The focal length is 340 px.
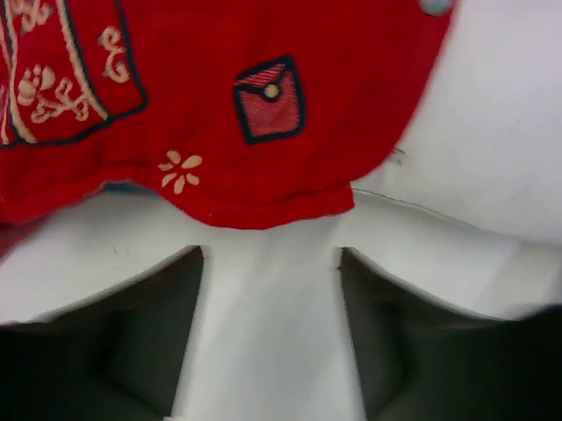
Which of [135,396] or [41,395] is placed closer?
[41,395]

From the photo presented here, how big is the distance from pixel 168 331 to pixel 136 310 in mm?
19

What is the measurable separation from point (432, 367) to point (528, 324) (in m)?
0.023

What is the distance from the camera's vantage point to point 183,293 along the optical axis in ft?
0.356

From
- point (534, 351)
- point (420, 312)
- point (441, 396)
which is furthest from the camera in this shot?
point (420, 312)

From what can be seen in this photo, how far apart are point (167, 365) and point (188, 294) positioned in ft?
0.082

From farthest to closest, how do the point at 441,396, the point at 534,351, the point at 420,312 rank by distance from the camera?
the point at 420,312, the point at 441,396, the point at 534,351

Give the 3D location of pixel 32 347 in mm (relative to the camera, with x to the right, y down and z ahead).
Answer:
(-35, 19, 47)

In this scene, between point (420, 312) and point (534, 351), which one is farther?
point (420, 312)

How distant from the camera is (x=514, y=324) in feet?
0.123

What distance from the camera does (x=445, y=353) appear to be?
0.161ft

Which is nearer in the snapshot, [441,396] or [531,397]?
[531,397]

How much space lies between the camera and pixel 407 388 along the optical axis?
6.4 centimetres

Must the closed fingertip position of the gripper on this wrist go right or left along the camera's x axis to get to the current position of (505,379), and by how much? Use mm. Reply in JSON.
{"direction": "right", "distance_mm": 31}

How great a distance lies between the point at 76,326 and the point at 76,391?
11mm

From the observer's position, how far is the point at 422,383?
61 millimetres

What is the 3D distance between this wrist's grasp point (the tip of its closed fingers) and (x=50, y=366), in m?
0.102

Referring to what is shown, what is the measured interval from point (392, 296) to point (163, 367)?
0.064 m

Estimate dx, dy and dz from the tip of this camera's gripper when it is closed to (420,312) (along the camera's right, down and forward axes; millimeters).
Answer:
(37, 6, -73)

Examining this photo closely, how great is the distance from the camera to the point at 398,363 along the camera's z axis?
63 millimetres

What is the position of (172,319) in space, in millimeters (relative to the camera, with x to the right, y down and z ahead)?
(-32, 30, 99)

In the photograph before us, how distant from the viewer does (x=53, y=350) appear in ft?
0.167

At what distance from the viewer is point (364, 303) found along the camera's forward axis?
88 mm

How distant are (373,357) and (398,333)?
0.021m

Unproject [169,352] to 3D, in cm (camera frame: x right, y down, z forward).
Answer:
(-3.2, 3.9, 9.6)

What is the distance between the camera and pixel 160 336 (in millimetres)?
89
